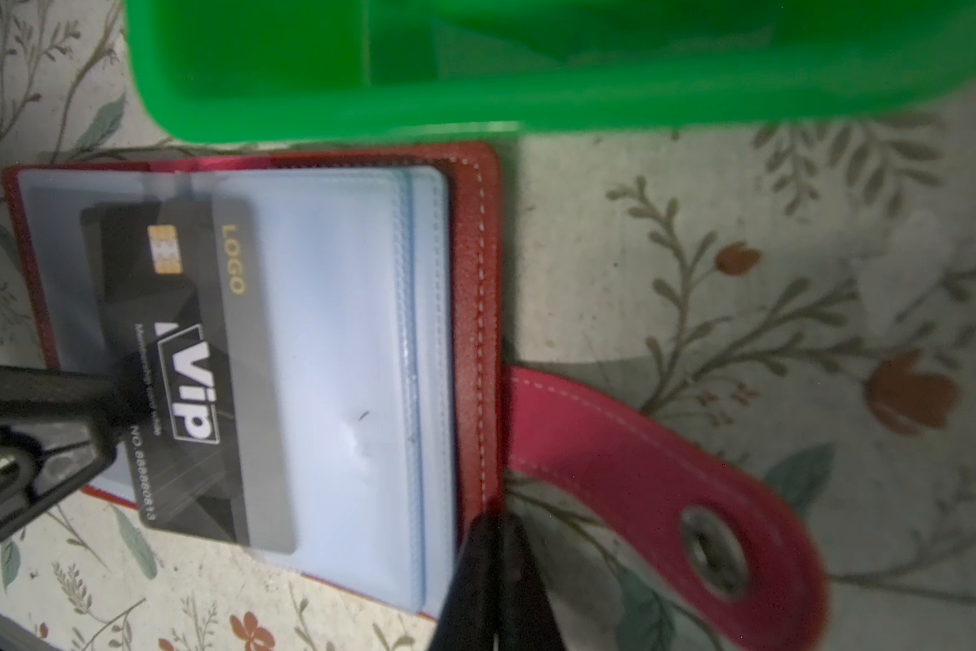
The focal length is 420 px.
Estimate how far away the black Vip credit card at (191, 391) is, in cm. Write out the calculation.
Actual size: about 8.7 cm
Endpoints: (163, 202), (213, 539)
Size in the image = sqrt((213 - 163)^2 + (539 - 202)^2) = 341 px
Depth = focal length * actual size / size in the image = 420 * 8.7 / 341 = 10.7 cm
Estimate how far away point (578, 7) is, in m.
0.075
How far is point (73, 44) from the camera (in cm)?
12.3
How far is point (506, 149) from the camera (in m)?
0.083
